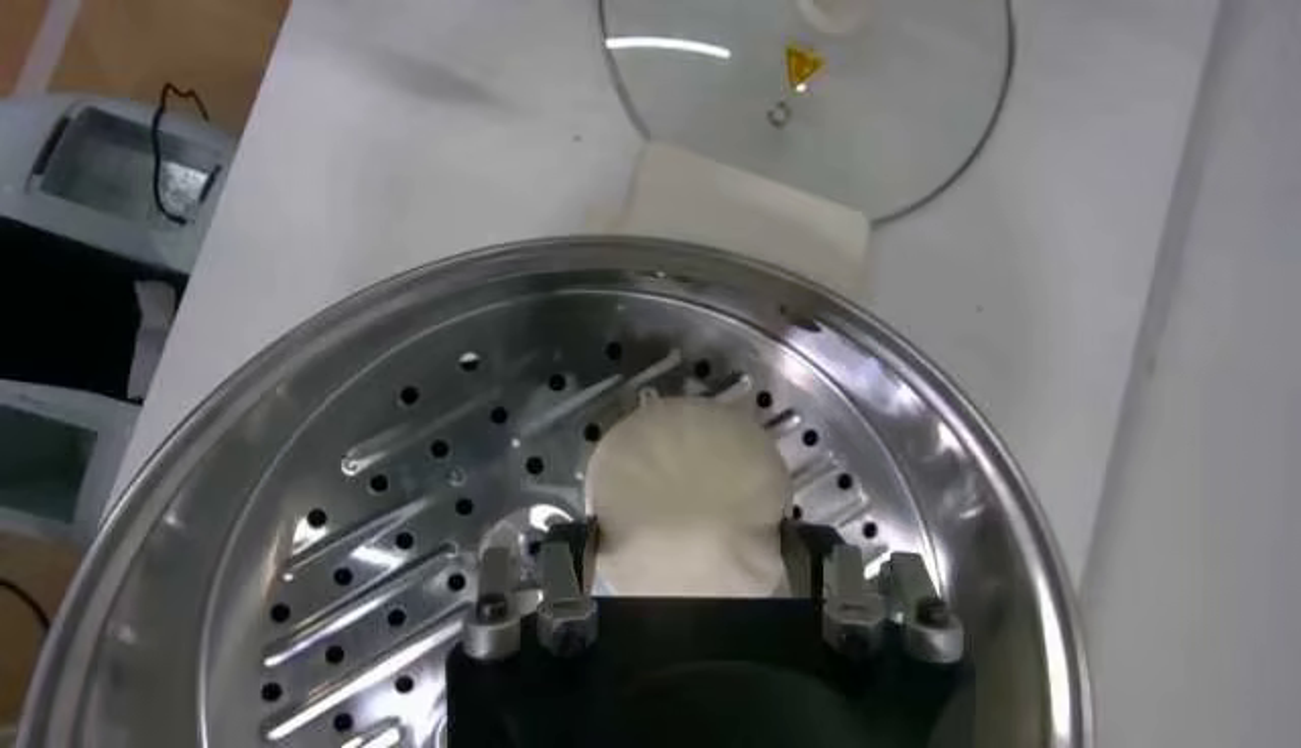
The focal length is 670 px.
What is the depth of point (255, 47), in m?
1.09
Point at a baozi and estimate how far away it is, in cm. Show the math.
Position in the image: (684, 499)
Edge pixels: (586, 493), (791, 493)
Size in the image = 791 - 586 = 205 px
True size ≈ 7.2 cm
Distance from the camera = focal length × true size / size in the image = 670 × 7.2 / 205 = 23.5 cm
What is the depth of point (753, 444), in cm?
23.7
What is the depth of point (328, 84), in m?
0.40
